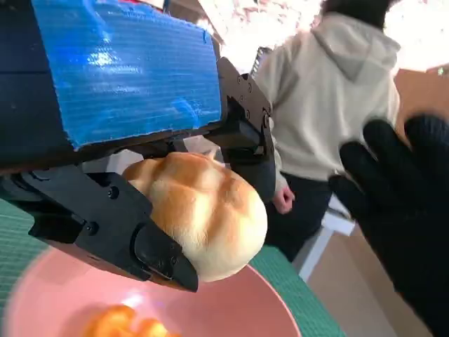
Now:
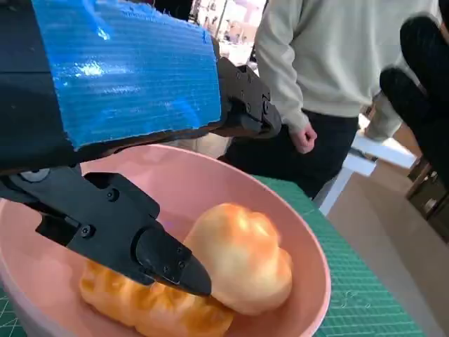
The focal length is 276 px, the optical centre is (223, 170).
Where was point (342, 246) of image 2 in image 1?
[323, 317]
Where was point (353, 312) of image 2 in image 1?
out of view
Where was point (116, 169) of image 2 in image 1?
hidden
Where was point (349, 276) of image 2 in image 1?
out of view
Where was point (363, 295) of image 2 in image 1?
out of view
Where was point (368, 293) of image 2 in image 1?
out of view
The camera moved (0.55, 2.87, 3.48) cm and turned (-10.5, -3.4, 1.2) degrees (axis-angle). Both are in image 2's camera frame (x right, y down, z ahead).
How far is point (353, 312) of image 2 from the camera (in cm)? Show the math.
Match in image 1: out of view, so can't triangulate
Estimated depth ≈ 27.8 cm
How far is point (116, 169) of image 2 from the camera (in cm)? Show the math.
Match in image 1: hidden, so can't triangulate
Estimated depth ≈ 23.1 cm
